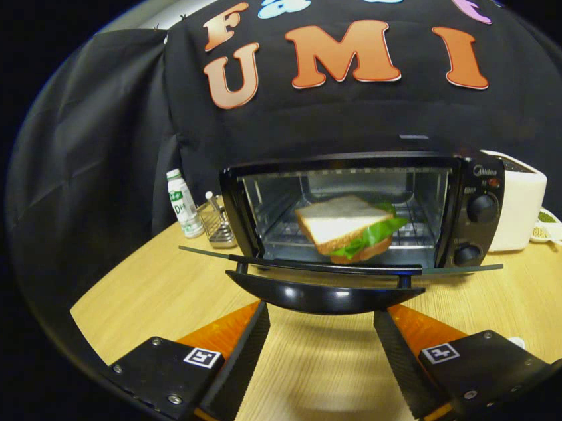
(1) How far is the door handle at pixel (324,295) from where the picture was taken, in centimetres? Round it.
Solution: 11 centimetres
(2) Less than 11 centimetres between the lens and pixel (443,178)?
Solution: no
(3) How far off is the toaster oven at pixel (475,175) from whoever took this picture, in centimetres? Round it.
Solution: 14 centimetres
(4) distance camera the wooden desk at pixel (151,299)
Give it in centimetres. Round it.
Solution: 32 centimetres
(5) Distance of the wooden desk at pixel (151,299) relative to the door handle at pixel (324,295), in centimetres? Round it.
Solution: 37 centimetres
